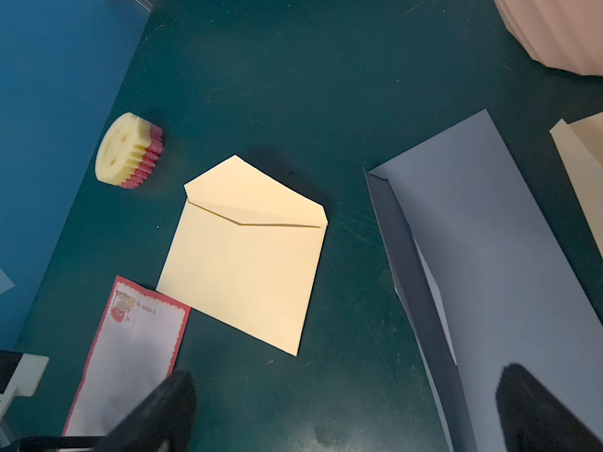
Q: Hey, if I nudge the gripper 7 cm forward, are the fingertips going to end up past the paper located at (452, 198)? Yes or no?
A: no
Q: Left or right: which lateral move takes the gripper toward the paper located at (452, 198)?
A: right
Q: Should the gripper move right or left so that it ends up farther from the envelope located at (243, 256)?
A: right
